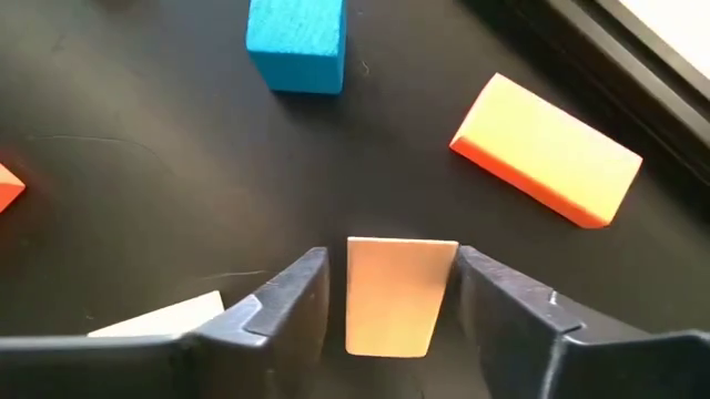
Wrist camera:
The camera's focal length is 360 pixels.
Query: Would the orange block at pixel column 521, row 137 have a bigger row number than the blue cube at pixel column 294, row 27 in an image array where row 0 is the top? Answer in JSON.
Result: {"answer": "yes"}
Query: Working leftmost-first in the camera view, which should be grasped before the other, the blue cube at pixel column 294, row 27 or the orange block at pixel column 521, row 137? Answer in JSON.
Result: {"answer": "the blue cube"}
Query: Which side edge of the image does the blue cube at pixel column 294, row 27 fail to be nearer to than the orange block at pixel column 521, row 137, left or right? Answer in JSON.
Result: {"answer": "right"}
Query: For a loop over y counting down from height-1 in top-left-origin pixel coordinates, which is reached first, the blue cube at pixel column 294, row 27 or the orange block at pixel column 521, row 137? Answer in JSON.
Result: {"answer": "the orange block"}
